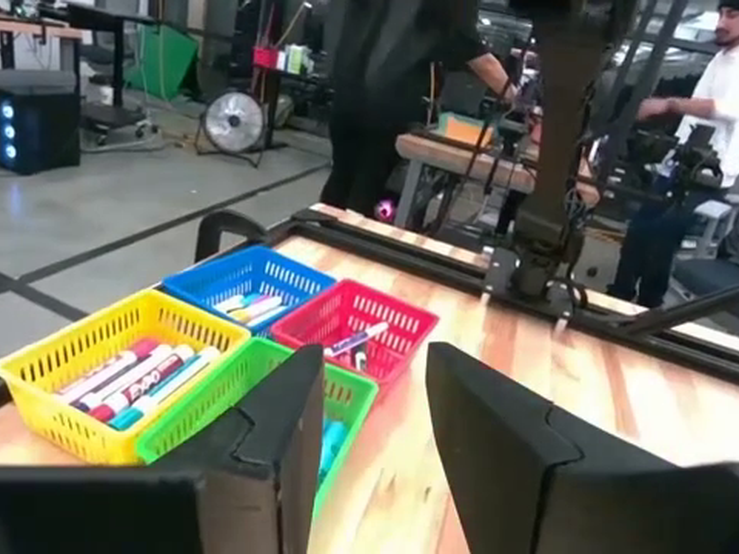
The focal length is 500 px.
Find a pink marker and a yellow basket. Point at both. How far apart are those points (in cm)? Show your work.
Pink marker: at (120, 400), depth ~ 36.6 cm
Yellow basket: at (151, 314), depth ~ 44.7 cm
Offset across the image ~ 5.9 cm
Depth offset = 44.7 - 36.6 = 8.1 cm
Straight-line distance = sqrt(offset across the image**2 + depth offset**2) = sqrt(5.9**2 + 8.1**2) = 10.0 cm
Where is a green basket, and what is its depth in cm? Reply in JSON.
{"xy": [244, 370], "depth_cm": 39.5}
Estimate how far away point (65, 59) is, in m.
3.70
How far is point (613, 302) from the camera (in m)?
0.78
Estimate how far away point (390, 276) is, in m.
0.73
